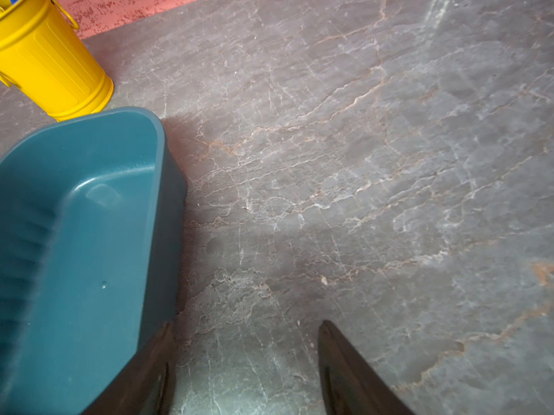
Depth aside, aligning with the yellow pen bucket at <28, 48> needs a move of 22.0 centimeters left and 11.4 centimeters up.
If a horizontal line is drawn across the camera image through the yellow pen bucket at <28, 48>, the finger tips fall below it.
